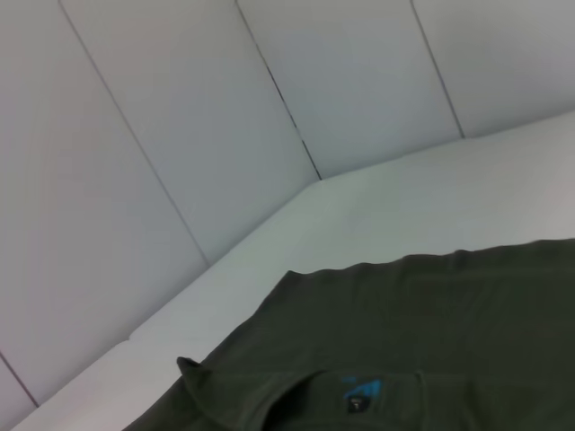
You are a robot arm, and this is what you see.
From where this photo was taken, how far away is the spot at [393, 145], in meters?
About 1.124 meters from the camera.
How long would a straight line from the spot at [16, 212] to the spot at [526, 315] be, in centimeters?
My estimate is 74.8 centimeters.
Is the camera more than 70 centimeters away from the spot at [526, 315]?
No.
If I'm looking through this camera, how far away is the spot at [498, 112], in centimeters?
It's about 95.3 centimeters away.
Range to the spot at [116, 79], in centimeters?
The spot at [116, 79] sits about 99.1 centimeters away.
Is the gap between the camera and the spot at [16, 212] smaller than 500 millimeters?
No.
